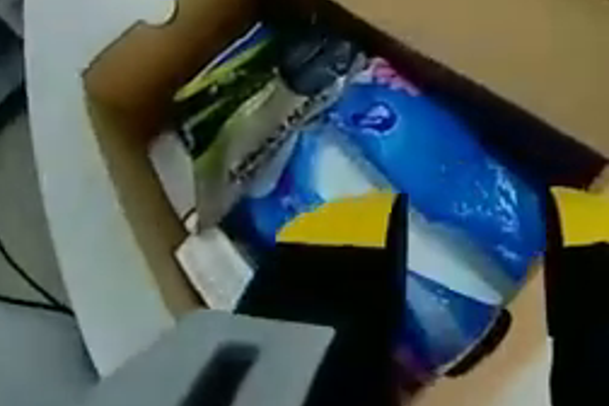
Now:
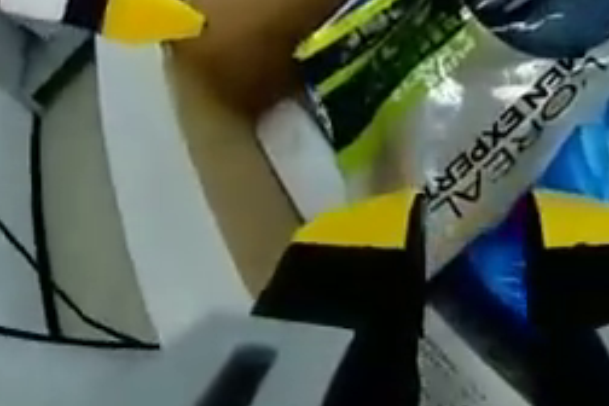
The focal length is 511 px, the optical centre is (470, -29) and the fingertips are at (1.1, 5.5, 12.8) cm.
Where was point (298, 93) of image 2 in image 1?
[175, 125]
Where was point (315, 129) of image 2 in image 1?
[184, 149]
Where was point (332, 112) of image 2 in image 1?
[196, 140]
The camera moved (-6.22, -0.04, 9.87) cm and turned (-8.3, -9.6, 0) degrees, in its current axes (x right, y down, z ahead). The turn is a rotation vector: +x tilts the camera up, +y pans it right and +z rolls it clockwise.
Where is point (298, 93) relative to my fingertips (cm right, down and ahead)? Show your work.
Match in image 1: (175, 125)
Lens distortion: too large to triangulate
Depth by eye ~ 23.7 cm
Right of the camera ~ -8.5 cm
Down from the camera ~ 6.0 cm
From the fingertips = (right, down, depth) - fingertips = (-8.5, 6.0, 23.7) - (1.1, 5.5, 12.8) = (-9.6, 0.5, 10.9) cm
Between the fingers? no
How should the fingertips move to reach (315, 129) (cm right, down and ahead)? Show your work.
Match in image 1: (184, 149)
Lens distortion: too large to triangulate
Depth by eye ~ 21.6 cm
Right of the camera ~ -7.0 cm
Down from the camera ~ 7.2 cm
From the fingertips = (right, down, depth) - fingertips = (-7.0, 7.2, 21.6) - (1.1, 5.5, 12.8) = (-8.1, 1.7, 8.8) cm
Between the fingers? no
